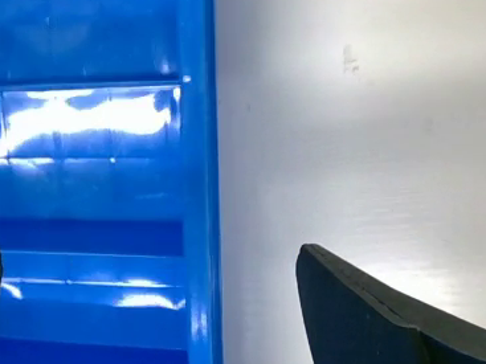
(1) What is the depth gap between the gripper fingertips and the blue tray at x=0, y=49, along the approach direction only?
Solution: 17.5 cm
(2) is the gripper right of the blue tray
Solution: yes
